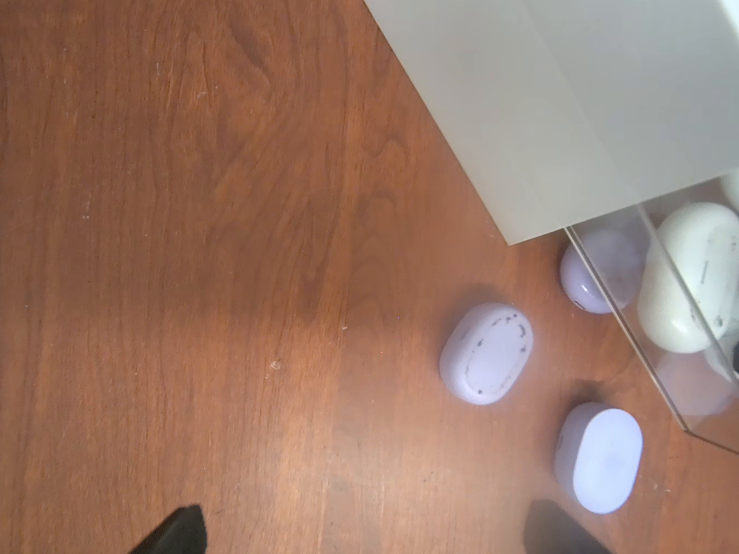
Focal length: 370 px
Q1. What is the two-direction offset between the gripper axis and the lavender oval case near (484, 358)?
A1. 6.4 centimetres to the right / 3.1 centimetres down.

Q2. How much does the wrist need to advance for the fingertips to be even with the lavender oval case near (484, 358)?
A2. 10.7 centimetres.

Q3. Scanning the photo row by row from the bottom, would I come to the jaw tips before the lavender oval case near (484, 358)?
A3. Yes.

